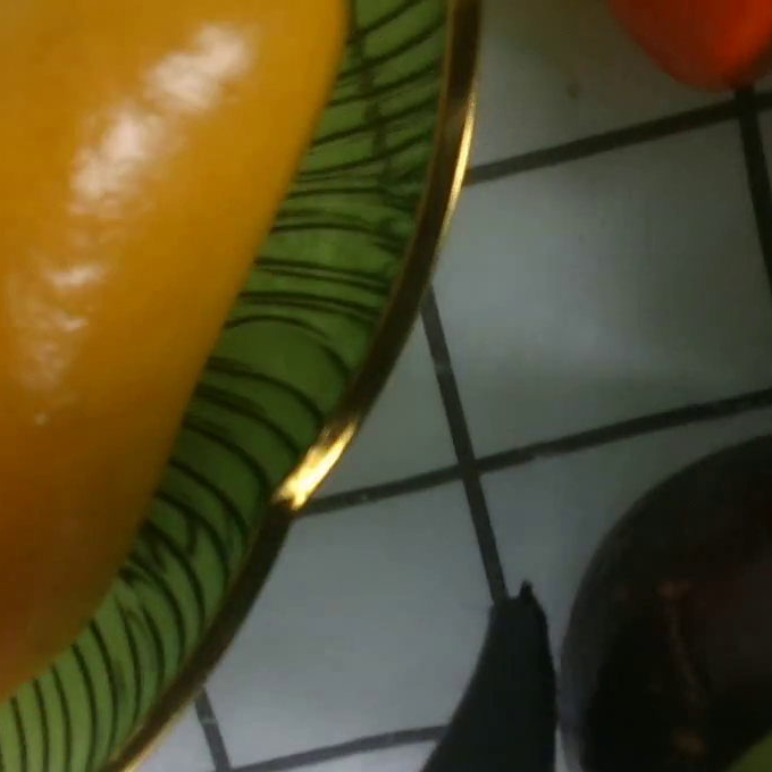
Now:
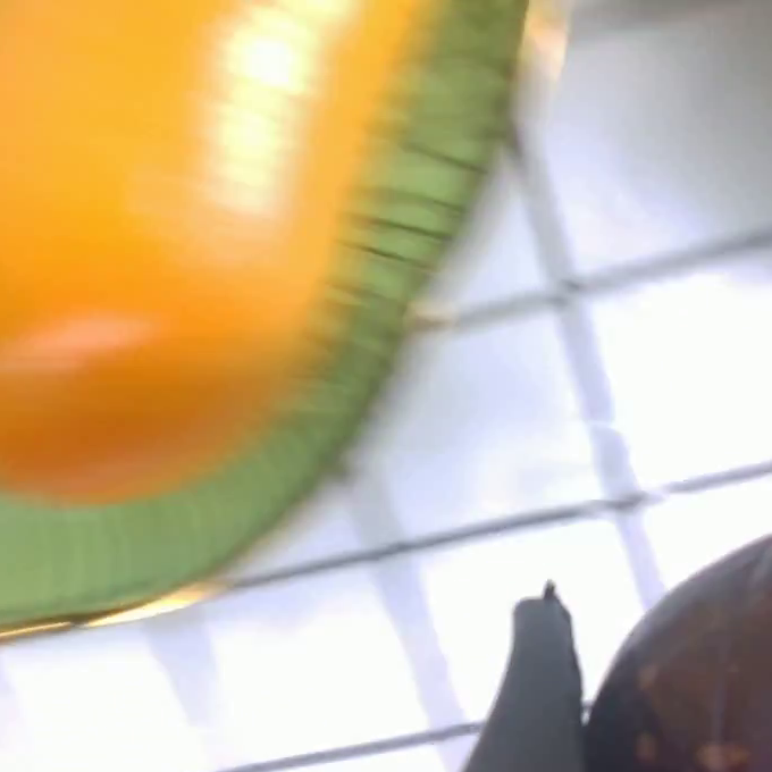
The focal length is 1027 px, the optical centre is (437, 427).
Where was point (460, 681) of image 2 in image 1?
out of view
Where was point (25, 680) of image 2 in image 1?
out of view
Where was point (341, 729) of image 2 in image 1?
out of view
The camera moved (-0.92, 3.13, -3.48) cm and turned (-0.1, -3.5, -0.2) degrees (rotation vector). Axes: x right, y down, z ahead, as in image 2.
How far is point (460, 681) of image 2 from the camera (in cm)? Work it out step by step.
Same point in image 1: out of view, so can't triangulate
Depth ≈ 22.0 cm
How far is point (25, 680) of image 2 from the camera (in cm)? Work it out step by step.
Same point in image 1: out of view, so can't triangulate
Depth ≈ 23.5 cm
